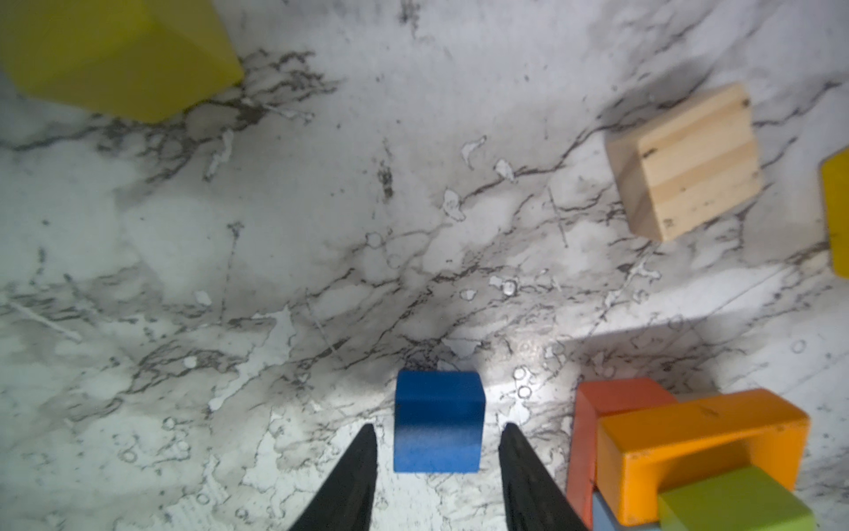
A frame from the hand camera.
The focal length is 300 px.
Q: Quick one: lateral offset from the jaws to the blue cube at (440,401) in centimeters?
A: right: 0.2 centimeters
Q: The green block at (741,500) is the target. How far do I shift sideways and vertically to align in centimeters?
A: right: 8.6 centimeters, then down: 0.3 centimeters
Q: how far till the fingertips are even with the blue cube at (440,401)
I need it in centimeters.
A: 0.6 centimeters
Q: Do you know how far the fingertips are from the orange bridge block at (667,447) in centimeters?
A: 6.9 centimeters
Q: What is the vertical displacement of the blue cube at (440,401) from the gripper axis in the end effector's frame in centimeters?
A: up: 1.2 centimeters
